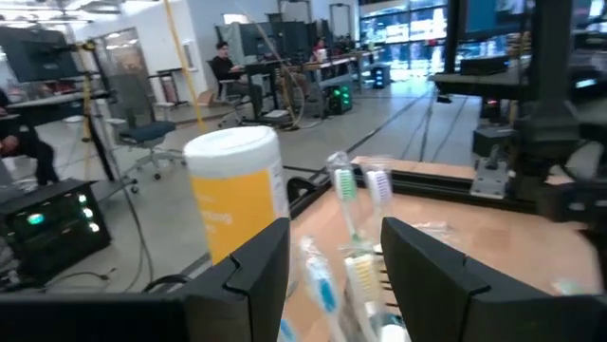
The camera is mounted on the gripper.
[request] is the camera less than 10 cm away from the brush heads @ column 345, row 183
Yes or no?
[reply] No
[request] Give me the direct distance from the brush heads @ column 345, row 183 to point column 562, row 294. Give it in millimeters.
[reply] 301 mm
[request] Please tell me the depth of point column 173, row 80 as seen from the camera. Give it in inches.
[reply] Close to 221.3 in.
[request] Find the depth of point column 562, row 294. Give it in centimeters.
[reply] It's about 35.4 cm away.
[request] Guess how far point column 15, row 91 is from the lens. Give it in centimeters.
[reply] Approximately 225.8 cm.
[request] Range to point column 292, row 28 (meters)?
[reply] 4.576 m.
